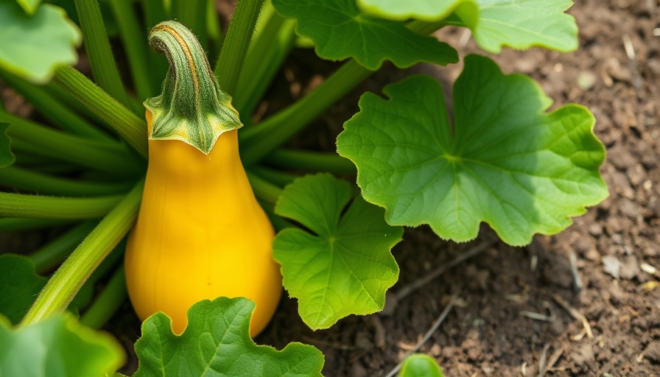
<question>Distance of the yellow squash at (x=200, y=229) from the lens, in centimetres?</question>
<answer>58.8 cm</answer>
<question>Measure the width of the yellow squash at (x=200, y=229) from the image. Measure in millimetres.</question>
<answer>78 mm</answer>
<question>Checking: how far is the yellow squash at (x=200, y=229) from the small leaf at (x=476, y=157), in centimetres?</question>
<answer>17.1 cm</answer>
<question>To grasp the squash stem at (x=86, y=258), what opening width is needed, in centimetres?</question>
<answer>1.4 cm</answer>
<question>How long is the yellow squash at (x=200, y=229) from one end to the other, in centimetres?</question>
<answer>18.4 cm</answer>
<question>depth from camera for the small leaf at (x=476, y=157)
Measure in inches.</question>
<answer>24.8 in</answer>
